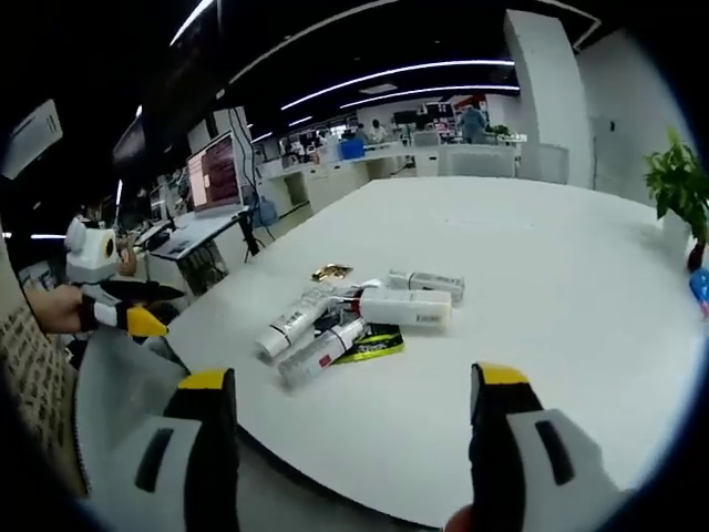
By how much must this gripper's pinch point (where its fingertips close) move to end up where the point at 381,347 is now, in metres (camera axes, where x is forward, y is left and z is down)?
(0.147, -0.025, 0.046)

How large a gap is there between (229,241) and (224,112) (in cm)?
326.8

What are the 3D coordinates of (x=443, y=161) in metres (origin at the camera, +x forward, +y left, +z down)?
(1.159, -0.519, -0.593)

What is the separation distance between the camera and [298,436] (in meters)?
0.189

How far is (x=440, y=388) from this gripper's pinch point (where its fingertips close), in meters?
0.136

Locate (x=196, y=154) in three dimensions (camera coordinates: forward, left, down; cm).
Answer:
(61.0, 54.3, -38.7)

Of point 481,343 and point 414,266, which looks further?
point 414,266

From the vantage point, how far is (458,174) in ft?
3.767

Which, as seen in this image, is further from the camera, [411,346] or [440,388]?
[411,346]

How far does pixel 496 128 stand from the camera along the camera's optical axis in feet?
12.123

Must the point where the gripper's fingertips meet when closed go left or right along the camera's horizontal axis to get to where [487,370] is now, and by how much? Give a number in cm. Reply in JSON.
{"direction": "right", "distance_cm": 5.1}

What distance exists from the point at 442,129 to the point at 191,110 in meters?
4.777

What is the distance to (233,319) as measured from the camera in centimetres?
39.1

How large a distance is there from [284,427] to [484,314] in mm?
288

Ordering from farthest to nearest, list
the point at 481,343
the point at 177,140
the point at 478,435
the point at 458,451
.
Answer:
the point at 177,140, the point at 481,343, the point at 458,451, the point at 478,435

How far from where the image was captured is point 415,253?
457mm

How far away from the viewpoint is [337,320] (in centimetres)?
33.3

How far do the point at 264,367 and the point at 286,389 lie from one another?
0.055 metres

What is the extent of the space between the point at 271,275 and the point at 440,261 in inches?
14.23

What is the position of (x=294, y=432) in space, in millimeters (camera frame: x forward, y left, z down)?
(193, 61, 176)

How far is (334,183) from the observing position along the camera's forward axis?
2.736m

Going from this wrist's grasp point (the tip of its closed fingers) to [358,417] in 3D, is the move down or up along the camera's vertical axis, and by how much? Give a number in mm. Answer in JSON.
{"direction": "down", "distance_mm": 100}

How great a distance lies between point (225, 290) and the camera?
1.626 feet

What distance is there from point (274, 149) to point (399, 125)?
2933 mm

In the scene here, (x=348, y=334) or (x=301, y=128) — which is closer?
(x=348, y=334)

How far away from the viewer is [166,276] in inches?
52.95

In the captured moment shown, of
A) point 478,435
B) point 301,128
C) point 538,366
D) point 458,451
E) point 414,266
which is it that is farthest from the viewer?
point 301,128
